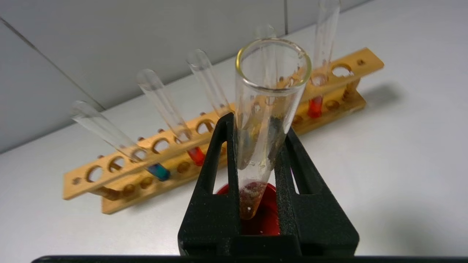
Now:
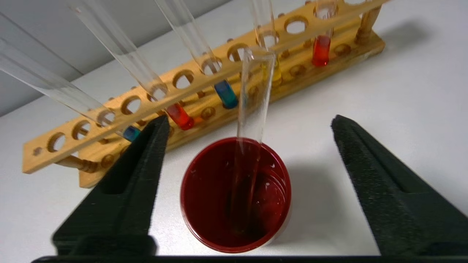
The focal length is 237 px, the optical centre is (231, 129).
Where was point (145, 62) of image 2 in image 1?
[179, 115]
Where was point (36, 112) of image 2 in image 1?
[60, 141]
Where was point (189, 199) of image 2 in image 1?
hidden
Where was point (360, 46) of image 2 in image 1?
[346, 102]
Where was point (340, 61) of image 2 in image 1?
[330, 115]
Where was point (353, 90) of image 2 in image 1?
[341, 139]
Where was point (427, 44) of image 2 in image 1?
[399, 104]
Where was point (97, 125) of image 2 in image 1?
[130, 161]
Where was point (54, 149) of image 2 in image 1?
[90, 180]
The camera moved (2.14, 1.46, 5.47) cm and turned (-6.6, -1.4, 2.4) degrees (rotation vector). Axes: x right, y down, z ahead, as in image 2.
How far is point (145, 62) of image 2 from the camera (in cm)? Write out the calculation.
In image 1: (179, 115)
Lens distortion: small
With the camera's turn undone = (179, 115) rotated by (6.6, 1.4, -2.4) degrees = (183, 90)
Shift in x = 183 - 145 = 38 px
Pixels from centre = 183 - 231 = -48 px
Depth = (focal length × move right - pixels from centre × move ahead) / shift = (237 × 2.14 - (-48) × 5.47) / 38 = (507.18 - (-262.56)) / 38 = 769.74 / 38 = 20.3 cm
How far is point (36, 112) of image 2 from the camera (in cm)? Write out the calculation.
In image 1: (60, 141)
Lens distortion: small
With the camera's turn undone = (60, 141) rotated by (6.6, 1.4, -2.4) degrees = (69, 121)
Shift in x = 69 - 36 = 33 px
Pixels from centre = 69 - 231 = -162 px
Depth = (focal length × move right - pixels from centre × move ahead) / shift = (237 × 2.14 - (-162) × 5.47) / 33 = (507.18 - (-886.14)) / 33 = 1393.32 / 33 = 42.2 cm
